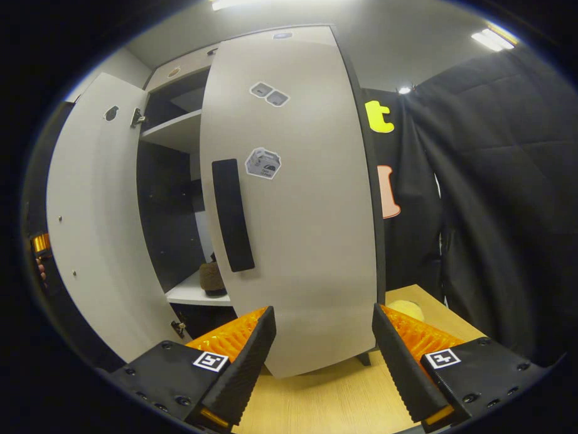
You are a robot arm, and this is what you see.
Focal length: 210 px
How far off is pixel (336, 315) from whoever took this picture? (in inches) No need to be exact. 12 in
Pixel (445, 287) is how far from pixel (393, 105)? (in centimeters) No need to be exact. 129 cm
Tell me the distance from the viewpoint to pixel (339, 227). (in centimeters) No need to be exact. 29 cm
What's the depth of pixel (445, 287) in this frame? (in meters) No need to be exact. 0.76 m
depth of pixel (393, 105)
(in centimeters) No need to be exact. 96 cm
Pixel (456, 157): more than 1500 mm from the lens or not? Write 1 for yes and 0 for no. 0
